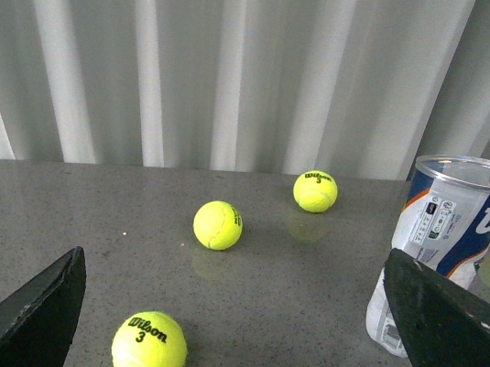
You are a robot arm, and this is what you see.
Question: State the lateral offset of the Wilson tennis ball at x=148, y=350 with respect to the gripper tips. Report lengths in cm. No need to be exact. Use signs: + is right.
Answer: -5

Question: State the lateral offset of the tennis can at x=437, y=235 with respect to the gripper tips. Report lengths in cm. No need to be exact. Count right as positive.
Answer: 19

Question: Check the wrist cam and decide if the hand goes up or down to aim at the Wilson tennis ball at x=148, y=350.
Answer: down

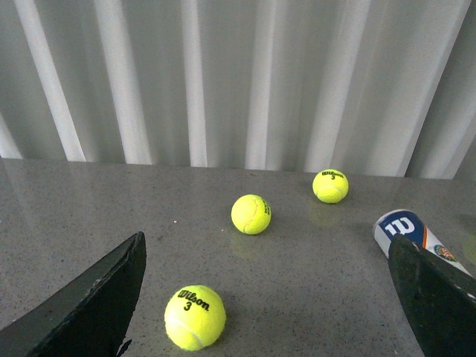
Question: State the lateral offset of the ball at x=194, y=316 with respect to the gripper tips. Report lengths in cm. No need to be exact. Use signs: + is right.
Answer: -5

Question: Check the wrist cam and decide if the hand goes up or down to aim at the ball at x=194, y=316.
Answer: down

